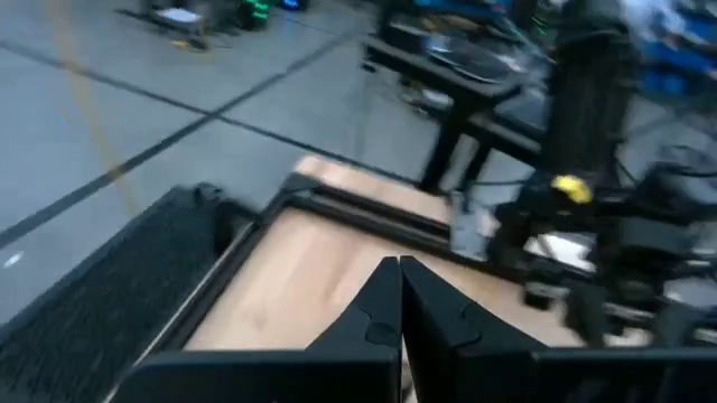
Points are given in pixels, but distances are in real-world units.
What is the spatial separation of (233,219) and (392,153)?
1.911 metres

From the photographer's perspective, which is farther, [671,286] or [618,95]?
[618,95]

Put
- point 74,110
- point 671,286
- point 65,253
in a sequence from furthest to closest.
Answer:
1. point 74,110
2. point 65,253
3. point 671,286

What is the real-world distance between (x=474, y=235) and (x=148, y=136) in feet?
6.345

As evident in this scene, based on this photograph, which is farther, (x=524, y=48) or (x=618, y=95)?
(x=524, y=48)

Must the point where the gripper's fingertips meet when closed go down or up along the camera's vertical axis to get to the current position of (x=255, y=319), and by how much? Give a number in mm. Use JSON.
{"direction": "down", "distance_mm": 109}

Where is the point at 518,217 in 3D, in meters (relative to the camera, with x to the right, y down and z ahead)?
(0.225, 0.018, 0.519)

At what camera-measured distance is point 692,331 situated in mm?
285

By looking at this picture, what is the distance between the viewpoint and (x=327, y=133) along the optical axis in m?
2.353

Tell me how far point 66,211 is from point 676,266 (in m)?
1.841

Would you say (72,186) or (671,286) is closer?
(671,286)

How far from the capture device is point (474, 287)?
52.5 cm

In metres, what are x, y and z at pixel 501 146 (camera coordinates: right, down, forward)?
(0.350, -0.148, 0.905)

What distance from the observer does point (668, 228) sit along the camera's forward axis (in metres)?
0.323

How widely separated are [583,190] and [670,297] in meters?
0.150

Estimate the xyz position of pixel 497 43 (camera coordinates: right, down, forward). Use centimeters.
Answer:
(39.9, -47.4, 105.4)

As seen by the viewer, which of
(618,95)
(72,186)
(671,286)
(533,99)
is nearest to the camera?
(671,286)

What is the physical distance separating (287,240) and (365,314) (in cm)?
46.0

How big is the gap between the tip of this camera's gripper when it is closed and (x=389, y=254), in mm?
437

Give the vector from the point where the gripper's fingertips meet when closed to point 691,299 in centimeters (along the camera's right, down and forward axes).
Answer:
(26.5, 6.0, 18.9)

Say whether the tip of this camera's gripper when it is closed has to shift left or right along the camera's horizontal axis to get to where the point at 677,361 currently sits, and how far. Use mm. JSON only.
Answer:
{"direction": "right", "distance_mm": 20}

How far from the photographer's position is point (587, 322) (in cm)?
32.9

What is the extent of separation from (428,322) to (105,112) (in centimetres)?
247.6

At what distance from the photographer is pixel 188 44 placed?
3.023m

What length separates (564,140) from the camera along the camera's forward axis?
455 mm

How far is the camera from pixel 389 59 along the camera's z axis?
101.2 cm

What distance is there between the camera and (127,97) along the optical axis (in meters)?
2.195
